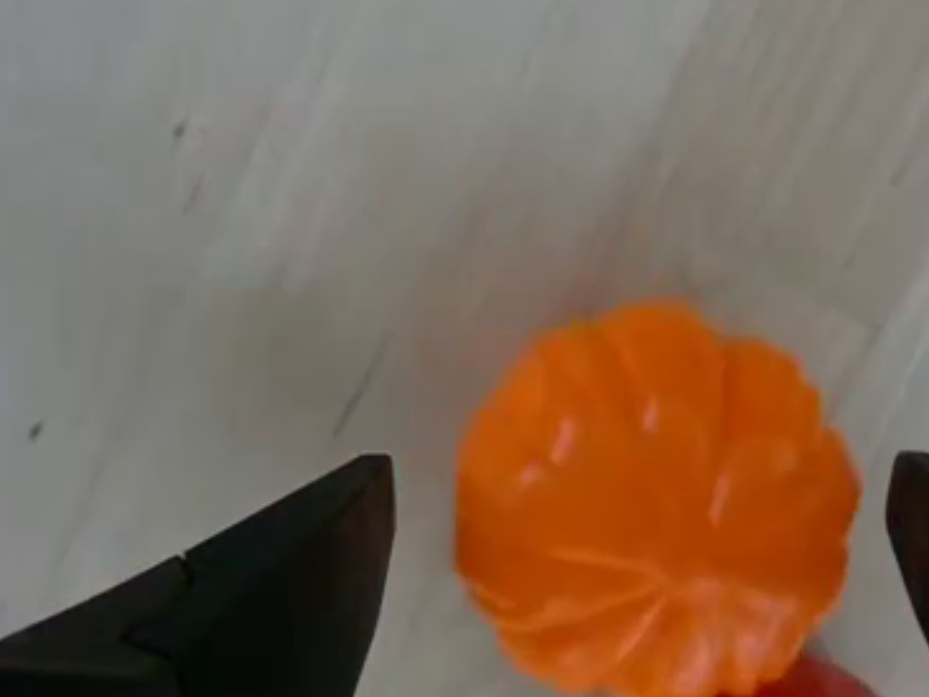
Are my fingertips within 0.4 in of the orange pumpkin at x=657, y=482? no
